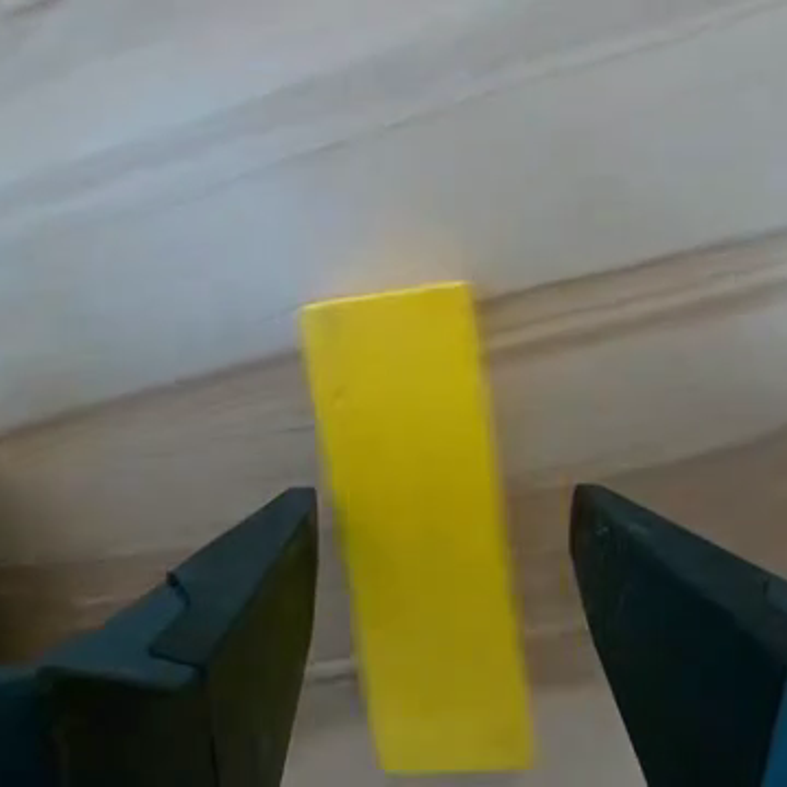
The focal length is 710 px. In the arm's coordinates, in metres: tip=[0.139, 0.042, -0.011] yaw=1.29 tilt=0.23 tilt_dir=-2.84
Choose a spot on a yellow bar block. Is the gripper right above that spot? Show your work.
Yellow bar block: pixel (412, 514)
Spot straight below the gripper: (455, 523)
Offset right in the image ≈ -0.006 m
Offset up in the image ≈ 0.003 m
Image right, in the arm's axes = (cos(yaw), sin(yaw)) = (cos(1.29), sin(1.29)) = (0.277, 0.961)
Image up, in the arm's axes = (-sin(yaw), cos(yaw)) = (-0.961, 0.277)
Move = offset right · image right + offset up · image up = -0.006 · (0.277, 0.961) + 0.003 · (-0.961, 0.277) = (-0.005, -0.005) m
Target = tip + move = (0.139, 0.042) + (-0.005, -0.005) = (0.134, 0.037) m
Length of the move = √((-0.005)² + (-0.005)²) = 0.007 m
Lined up (within 0.02 m)? 0.007 < 0.02, so yes
